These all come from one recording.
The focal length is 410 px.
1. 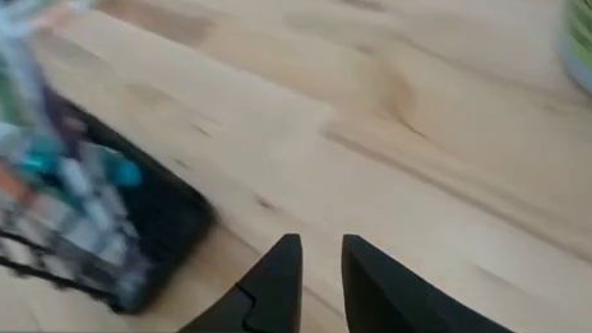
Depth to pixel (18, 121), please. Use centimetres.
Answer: ~17.4 centimeters
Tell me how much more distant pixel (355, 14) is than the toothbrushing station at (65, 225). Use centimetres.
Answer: ~10.3 centimeters
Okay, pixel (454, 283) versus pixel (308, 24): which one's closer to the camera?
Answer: pixel (454, 283)
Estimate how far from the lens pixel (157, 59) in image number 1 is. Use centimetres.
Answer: ~35.7 centimeters
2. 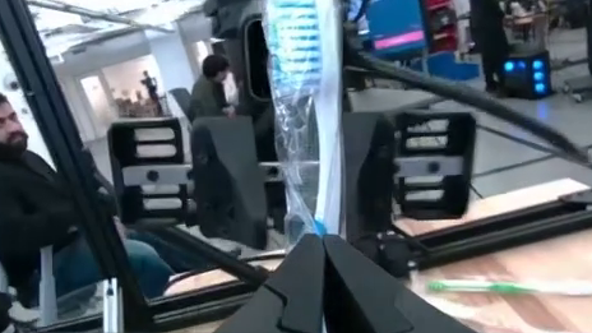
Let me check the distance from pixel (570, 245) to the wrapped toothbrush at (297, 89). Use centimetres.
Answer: ~60.1 centimeters
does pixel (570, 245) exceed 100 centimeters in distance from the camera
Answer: no
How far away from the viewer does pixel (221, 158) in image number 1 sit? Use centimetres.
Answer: ~27.3 centimeters
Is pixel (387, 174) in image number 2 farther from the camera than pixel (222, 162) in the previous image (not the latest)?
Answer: no
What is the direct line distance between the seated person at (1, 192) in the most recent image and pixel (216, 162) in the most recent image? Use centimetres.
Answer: ~131.5 centimeters
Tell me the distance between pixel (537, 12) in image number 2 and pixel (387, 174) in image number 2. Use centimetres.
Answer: ~542.8 centimeters
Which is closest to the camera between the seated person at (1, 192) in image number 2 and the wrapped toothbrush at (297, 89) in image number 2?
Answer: the wrapped toothbrush
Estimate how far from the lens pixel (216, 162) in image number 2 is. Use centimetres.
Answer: ~18.4 centimeters
